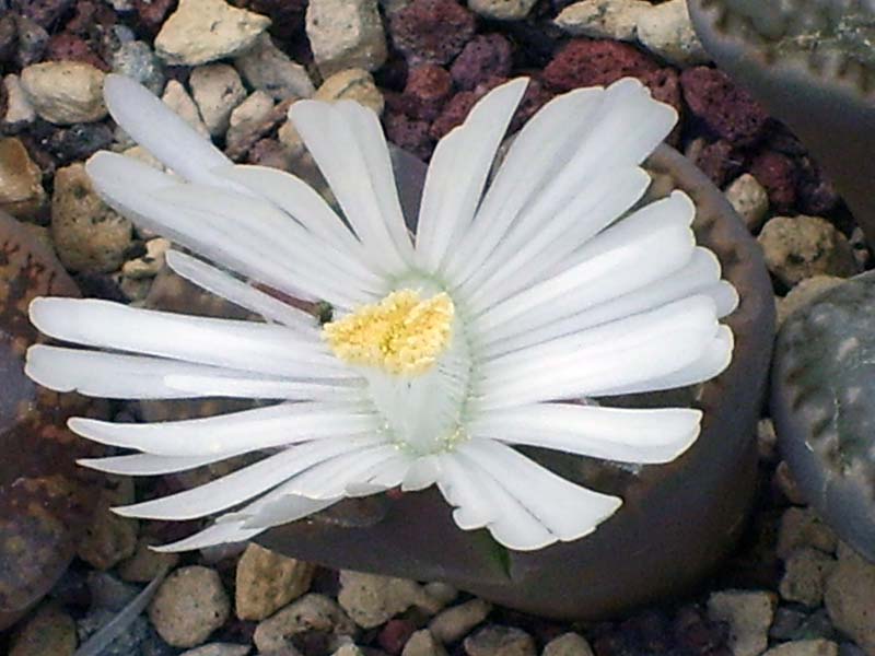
- Given the white petal at pixel (x=165, y=377) and pixel (x=114, y=252), return the one farther from the camera. Answer in JSON.
- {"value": "pixel (x=114, y=252)"}
- Given the white flower at pixel (x=405, y=316) and pixel (x=352, y=36), return the one farther from the camera. Answer in JSON.
- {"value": "pixel (x=352, y=36)"}
- Given pixel (x=38, y=80) and the yellow stamen at pixel (x=394, y=332), return the one farther from the camera. Answer in JSON.
- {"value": "pixel (x=38, y=80)"}
- What's the depth to pixel (x=199, y=174) in millimeters? Answer in JSON.
- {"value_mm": 133}
